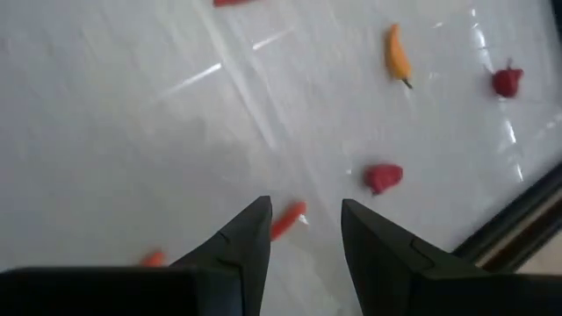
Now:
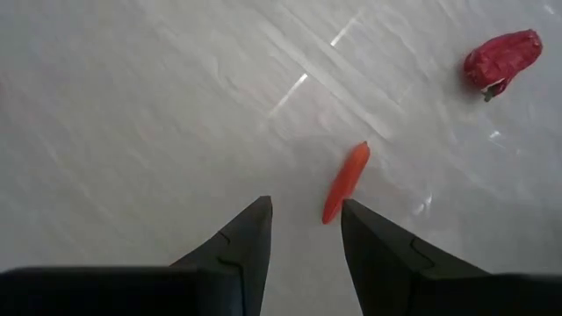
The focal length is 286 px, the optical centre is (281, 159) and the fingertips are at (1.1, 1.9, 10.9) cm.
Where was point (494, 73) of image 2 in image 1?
[379, 184]
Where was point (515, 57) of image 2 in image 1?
[390, 179]
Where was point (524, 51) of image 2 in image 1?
[395, 177]
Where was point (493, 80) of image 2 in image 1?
[378, 187]
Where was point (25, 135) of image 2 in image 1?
out of view
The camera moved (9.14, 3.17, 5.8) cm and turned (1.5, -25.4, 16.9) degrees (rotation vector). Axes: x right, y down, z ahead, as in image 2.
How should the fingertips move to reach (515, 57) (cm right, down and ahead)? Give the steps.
Match in image 1: (390, 179)
Lens distortion: small
Corrected for the turn = (390, 179) rotated by (-1.5, 25.4, -16.9) degrees = (581, 127)
Shift in y = 127 − 57 = 70 px
Pixels from centre = 127 − 159 = -32 px
Depth = (focal length × move down − pixels from centre × move ahead) ÷ shift = (286 × 3.17 − (-32) × 5.8) ÷ 70 = (906.62 − (-185.6)) ÷ 70 = 1092.22 ÷ 70 = 15.6 cm
Right of the camera ≈ 12.9 cm
Down from the camera ≈ -5.7 cm
Offset = (right, down, depth) − fingertips = (12.9, -5.7, 15.6) − (1.1, 1.9, 10.9) = (11.8, -7.6, 4.7) cm
Would closing now pinch that exact spot? no
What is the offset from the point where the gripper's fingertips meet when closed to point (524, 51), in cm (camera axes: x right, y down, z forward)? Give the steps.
Match in image 1: (395, 177)
Lens distortion: small
Corrected for the turn = (395, 177) rotated by (-1.5, 25.4, -16.9) degrees = (589, 123)
Shift in y = 123 − 51 = 72 px
Pixels from centre = 123 − 159 = -36 px
Depth = (focal length × move down − pixels from centre × move ahead) ÷ shift = (286 × 3.17 − (-36) × 5.8) ÷ 72 = (906.62 − (-208.8)) ÷ 72 = 1115.42 ÷ 72 = 15.5 cm
Right of the camera ≈ 13.3 cm
Down from the camera ≈ -6.0 cm
Offset = (right, down, depth) − fingertips = (13.3, -6.0, 15.5) − (1.1, 1.9, 10.9) = (12.2, -7.9, 4.6) cm
Would closing now pinch that exact spot? no
